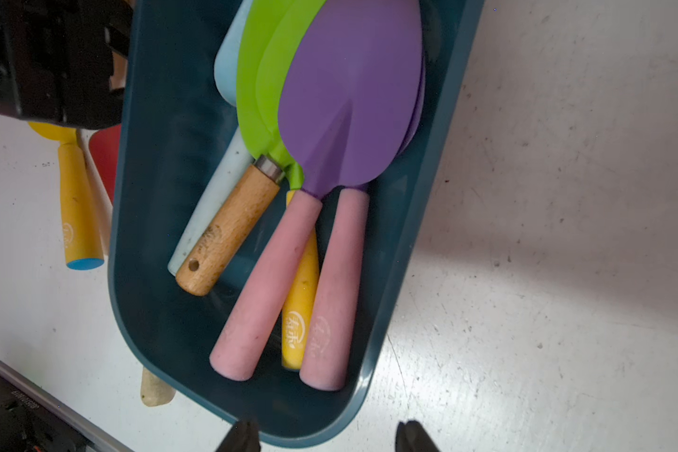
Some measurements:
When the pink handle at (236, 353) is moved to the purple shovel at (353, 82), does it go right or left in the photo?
Right.
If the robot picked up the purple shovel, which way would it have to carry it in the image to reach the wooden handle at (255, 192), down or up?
Down.
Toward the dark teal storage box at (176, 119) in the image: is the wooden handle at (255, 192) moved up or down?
Up.
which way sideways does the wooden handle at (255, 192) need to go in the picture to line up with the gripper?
Right.
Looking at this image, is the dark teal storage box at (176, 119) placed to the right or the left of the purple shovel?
Left.
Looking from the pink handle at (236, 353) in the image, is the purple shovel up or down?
Up.
